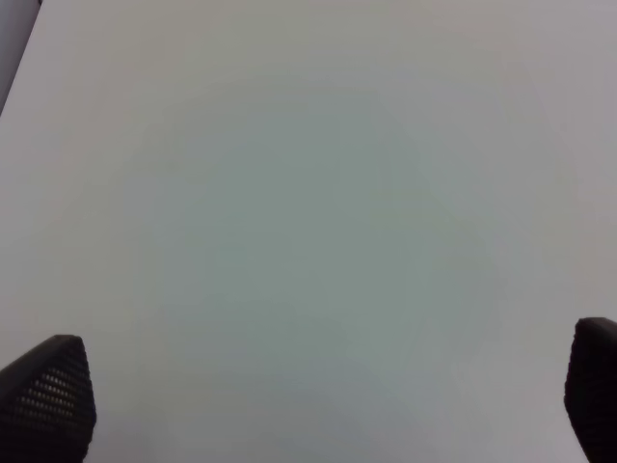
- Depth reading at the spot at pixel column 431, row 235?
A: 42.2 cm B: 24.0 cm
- A
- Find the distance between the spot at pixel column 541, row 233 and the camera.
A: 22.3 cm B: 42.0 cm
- B
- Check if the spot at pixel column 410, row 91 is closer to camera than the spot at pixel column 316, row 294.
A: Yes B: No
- B
